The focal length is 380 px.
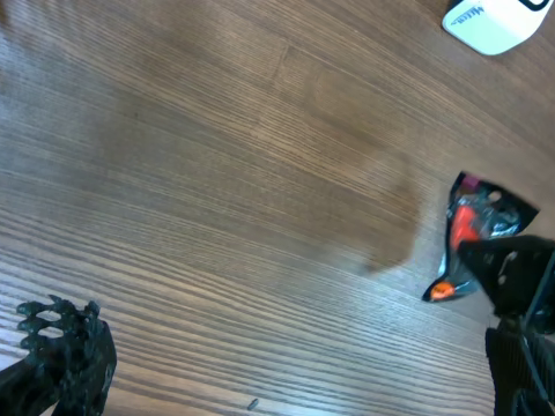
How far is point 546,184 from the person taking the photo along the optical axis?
0.466m

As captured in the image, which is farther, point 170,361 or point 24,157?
point 170,361

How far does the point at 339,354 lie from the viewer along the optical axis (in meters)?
0.382

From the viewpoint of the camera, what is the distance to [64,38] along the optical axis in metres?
0.296

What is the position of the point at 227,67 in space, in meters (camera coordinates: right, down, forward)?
(-0.044, -0.124, 0.334)

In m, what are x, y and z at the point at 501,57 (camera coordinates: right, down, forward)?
(0.271, -0.183, 0.432)

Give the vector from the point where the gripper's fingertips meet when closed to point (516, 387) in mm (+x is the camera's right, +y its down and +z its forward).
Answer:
(48, 7, -15)

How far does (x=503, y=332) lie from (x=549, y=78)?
1.705ft

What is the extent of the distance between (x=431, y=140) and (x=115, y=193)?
322 millimetres

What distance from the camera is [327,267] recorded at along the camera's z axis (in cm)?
37.2

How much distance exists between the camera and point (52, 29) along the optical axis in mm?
293

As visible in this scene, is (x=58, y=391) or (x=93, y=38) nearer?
(x=58, y=391)

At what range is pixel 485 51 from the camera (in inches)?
16.26

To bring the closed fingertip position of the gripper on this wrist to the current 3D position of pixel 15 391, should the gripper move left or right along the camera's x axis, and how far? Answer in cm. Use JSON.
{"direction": "left", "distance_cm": 5.1}

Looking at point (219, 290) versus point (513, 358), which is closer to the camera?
point (513, 358)

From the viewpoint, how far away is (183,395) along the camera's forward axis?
0.335 metres

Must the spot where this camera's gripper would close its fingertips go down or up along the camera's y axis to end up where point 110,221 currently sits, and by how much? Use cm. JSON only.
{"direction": "up", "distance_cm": 2.3}

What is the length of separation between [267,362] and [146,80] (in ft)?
0.897

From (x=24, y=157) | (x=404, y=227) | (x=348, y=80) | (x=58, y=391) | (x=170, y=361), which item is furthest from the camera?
(x=404, y=227)

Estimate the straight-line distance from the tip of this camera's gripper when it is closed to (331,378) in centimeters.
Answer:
32.2

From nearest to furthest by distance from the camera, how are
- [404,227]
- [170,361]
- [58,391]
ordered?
[58,391] < [170,361] < [404,227]

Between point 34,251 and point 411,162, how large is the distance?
13.93 inches

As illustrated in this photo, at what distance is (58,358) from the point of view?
3.07 inches

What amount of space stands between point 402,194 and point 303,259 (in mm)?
131

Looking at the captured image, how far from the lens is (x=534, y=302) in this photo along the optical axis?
0.241 m

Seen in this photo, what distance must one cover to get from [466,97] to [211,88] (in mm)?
291

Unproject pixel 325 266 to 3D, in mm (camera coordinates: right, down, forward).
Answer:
(48, 58, 371)
